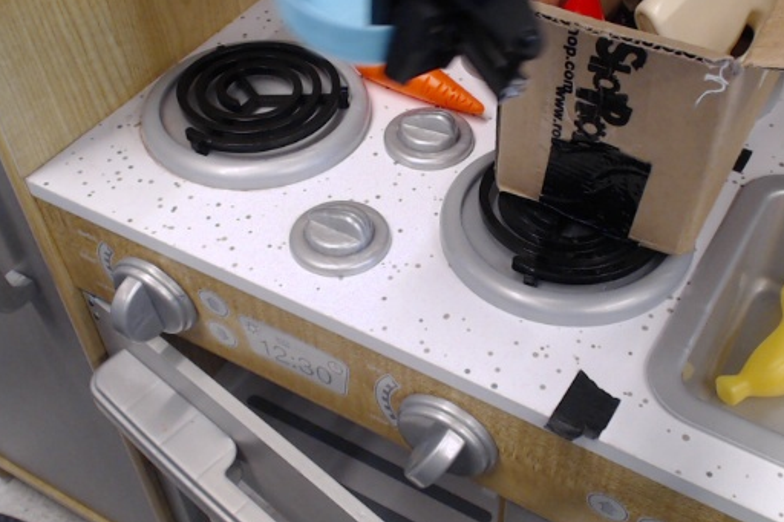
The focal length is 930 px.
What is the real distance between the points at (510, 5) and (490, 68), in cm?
2.2
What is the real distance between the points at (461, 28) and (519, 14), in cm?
2.4
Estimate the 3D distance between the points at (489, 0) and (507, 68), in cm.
2.2
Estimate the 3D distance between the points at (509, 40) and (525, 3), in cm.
1.8
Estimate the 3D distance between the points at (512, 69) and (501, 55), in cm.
1.1
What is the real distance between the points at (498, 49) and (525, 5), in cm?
1.9
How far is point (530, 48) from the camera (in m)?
0.292
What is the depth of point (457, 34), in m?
0.313
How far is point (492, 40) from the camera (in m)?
0.313
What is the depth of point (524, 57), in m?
0.292
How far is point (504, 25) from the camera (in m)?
0.293
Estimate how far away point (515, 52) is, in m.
0.291
